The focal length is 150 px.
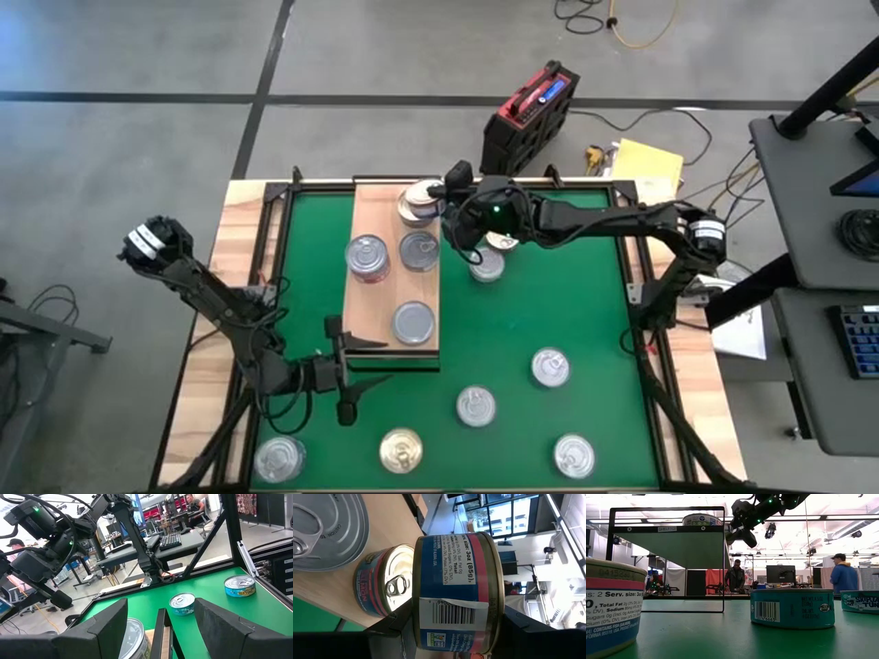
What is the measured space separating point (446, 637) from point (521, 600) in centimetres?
416.1

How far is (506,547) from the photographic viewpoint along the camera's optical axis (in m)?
4.02

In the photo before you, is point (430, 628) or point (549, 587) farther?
point (549, 587)

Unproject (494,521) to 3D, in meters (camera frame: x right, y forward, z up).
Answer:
(1.553, 4.154, 1.502)

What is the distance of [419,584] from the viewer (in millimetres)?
78

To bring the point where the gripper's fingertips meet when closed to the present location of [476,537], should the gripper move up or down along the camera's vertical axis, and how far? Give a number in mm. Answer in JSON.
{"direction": "up", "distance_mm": 42}

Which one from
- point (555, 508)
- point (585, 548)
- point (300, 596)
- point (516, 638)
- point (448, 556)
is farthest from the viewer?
point (555, 508)

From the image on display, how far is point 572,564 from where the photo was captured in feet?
10.94

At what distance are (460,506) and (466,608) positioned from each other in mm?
4399

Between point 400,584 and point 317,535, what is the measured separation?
8.2cm

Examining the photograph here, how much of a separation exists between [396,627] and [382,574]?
0.275 ft

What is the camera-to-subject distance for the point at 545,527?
3.77 metres

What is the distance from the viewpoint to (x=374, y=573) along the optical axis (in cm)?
13.7

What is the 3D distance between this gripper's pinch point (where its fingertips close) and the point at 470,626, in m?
0.03

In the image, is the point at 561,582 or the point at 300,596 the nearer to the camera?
the point at 300,596

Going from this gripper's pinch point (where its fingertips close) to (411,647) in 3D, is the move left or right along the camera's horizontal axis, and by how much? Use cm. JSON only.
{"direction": "left", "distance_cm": 2.4}

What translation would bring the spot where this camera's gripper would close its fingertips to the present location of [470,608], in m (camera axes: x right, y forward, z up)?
(0.006, -0.034, 0.002)

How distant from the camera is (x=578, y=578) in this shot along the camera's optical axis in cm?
326.7

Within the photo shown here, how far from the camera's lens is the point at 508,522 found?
4.04 meters

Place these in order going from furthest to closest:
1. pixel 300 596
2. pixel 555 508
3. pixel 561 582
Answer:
pixel 561 582 > pixel 555 508 > pixel 300 596

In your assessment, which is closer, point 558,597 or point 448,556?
point 448,556

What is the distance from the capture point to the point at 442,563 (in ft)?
0.27

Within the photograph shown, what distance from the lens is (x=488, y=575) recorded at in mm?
79

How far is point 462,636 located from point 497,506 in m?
4.61

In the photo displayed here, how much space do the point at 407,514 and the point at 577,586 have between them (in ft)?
14.35

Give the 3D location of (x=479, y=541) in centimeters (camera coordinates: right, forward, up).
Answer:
(2.4, 9.0, 2.0)

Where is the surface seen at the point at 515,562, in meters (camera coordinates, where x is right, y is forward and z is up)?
(2.153, 4.148, 0.348)
